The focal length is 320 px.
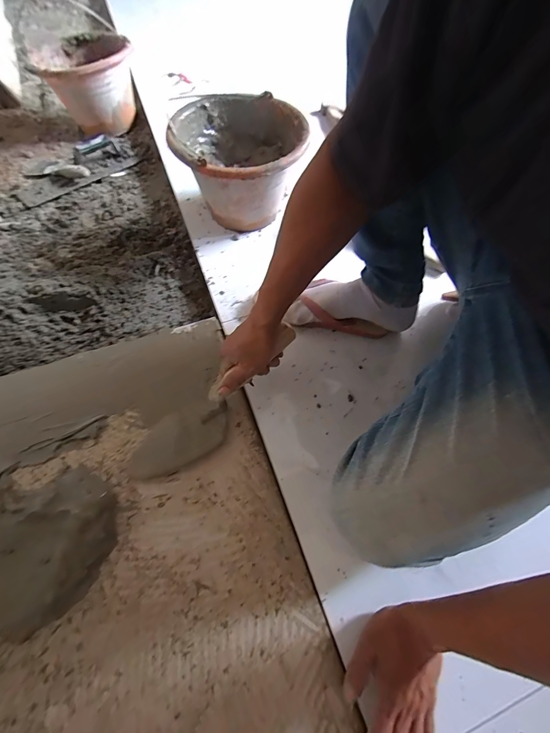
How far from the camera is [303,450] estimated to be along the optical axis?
18.85 inches

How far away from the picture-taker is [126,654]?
0.365 meters

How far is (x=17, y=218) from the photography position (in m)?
0.754

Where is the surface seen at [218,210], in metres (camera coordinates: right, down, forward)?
(-0.113, -0.313, 0.636)

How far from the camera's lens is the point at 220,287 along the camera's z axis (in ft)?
2.011

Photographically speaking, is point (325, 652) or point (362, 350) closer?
point (325, 652)

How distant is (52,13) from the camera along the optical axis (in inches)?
54.39

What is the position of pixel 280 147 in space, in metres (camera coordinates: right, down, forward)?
(0.011, -0.458, 0.664)

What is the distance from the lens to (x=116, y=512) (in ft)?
1.401

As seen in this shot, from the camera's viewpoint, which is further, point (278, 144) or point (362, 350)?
point (278, 144)

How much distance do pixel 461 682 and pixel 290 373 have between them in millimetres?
435

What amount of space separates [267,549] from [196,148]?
733 mm

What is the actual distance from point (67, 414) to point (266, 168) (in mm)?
500

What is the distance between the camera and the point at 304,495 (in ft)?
1.465

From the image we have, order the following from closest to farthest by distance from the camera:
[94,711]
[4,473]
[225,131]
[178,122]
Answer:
[94,711] → [4,473] → [178,122] → [225,131]

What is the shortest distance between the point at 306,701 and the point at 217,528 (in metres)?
0.204

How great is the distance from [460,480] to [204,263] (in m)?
0.559

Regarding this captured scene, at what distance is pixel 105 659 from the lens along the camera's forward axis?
1.187ft

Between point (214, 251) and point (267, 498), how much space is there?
0.484 m

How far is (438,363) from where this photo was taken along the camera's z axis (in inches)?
14.58

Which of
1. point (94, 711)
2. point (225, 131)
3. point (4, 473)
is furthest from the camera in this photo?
point (225, 131)

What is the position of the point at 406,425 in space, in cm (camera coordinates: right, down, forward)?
(14.4, 6.4, 34.8)

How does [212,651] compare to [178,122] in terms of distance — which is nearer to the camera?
[212,651]
